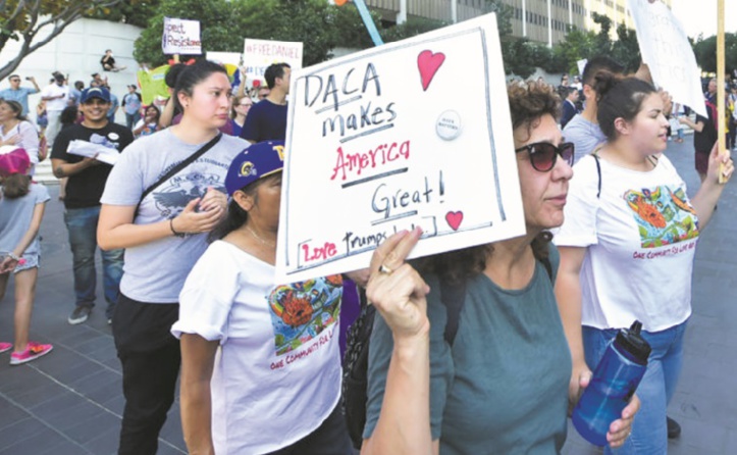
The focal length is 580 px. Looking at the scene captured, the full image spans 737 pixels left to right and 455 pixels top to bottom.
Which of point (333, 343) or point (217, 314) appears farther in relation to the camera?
point (333, 343)

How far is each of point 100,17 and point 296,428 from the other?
26.4 metres

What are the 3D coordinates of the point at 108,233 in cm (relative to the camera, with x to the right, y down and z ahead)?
(-111, 2, 249)

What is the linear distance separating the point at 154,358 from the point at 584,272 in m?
1.89

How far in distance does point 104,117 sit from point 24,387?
2.17 meters

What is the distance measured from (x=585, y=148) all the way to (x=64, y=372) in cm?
381

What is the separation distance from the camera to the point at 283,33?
1131 inches

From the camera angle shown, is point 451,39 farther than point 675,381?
No

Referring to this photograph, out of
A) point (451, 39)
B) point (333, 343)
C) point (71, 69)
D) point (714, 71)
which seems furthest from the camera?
point (714, 71)

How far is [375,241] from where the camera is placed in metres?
1.19

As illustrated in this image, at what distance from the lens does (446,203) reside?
1155 mm

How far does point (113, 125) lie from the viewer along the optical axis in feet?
16.1

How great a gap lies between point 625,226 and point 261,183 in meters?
1.39

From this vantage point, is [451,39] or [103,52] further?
[103,52]

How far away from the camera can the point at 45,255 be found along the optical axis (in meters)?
7.16

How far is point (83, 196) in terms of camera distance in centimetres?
479

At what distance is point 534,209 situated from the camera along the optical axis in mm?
1422

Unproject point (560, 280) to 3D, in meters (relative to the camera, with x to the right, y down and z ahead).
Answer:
(0.74, 0.20, 2.25)

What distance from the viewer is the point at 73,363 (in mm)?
4258

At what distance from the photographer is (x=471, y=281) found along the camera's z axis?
136 cm

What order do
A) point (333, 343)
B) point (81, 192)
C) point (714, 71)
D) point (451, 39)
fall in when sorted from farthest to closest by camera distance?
1. point (714, 71)
2. point (81, 192)
3. point (333, 343)
4. point (451, 39)

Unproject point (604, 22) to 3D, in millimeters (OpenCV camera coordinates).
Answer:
(15353, -13268, 37844)

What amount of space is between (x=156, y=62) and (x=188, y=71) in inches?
897
